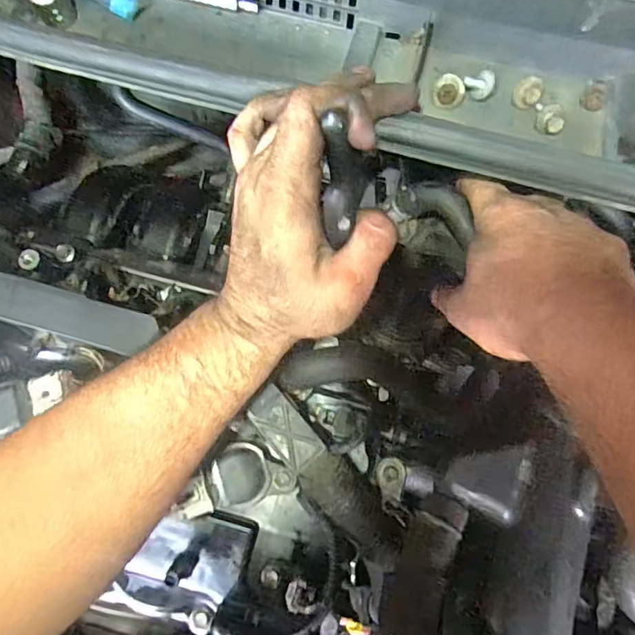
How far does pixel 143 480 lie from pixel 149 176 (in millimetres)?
411

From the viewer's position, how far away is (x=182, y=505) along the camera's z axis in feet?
1.069

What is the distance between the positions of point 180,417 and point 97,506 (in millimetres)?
52

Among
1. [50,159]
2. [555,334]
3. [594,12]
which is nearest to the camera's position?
[555,334]

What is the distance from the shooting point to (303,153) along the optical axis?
0.223 meters

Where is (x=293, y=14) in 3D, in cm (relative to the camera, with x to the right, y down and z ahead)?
(-1.5, -19.2, 32.0)

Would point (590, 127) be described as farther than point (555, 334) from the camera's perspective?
Yes

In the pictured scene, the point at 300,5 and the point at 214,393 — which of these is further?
the point at 300,5

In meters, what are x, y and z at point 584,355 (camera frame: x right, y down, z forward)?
(0.104, 0.015, 0.197)

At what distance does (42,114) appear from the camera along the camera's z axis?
61.7 cm

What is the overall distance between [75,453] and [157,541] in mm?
143

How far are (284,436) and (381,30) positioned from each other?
254 mm

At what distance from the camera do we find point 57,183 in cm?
64.8

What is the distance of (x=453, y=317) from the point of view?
276 mm

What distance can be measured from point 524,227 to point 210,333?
165mm

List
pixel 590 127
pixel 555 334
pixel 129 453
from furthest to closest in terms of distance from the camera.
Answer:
pixel 590 127 → pixel 129 453 → pixel 555 334

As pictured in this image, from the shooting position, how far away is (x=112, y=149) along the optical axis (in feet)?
2.293

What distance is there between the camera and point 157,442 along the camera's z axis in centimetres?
24.5

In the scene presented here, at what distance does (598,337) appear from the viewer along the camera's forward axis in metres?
0.196

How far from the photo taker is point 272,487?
34.5cm

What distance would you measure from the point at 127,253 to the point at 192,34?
0.232 m

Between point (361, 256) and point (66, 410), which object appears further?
point (66, 410)

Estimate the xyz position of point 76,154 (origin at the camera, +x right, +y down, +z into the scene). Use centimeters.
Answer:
(-31.4, -21.2, 66.8)
